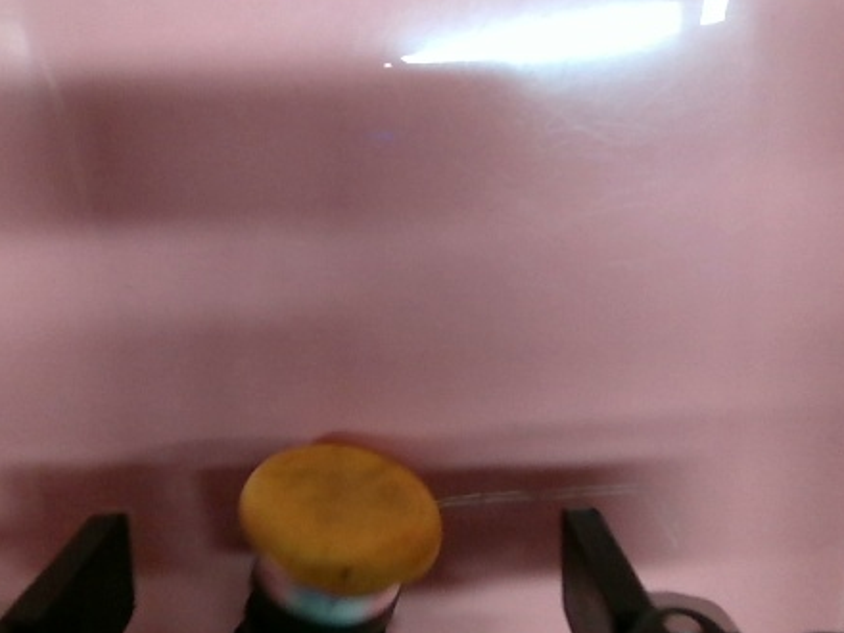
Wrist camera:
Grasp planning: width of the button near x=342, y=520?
approx. 0.042m
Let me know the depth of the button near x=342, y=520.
approx. 0.148m
